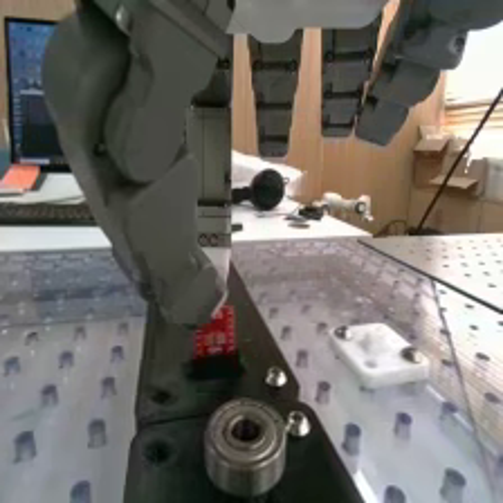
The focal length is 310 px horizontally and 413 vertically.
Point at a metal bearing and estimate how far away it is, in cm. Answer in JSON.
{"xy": [245, 447], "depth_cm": 8.4}
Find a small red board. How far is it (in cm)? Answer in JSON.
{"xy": [216, 333], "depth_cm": 14.6}
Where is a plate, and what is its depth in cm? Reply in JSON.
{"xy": [180, 421], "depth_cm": 11.6}
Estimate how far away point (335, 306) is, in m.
0.229
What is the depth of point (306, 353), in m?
0.174
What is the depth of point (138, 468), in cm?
9.8
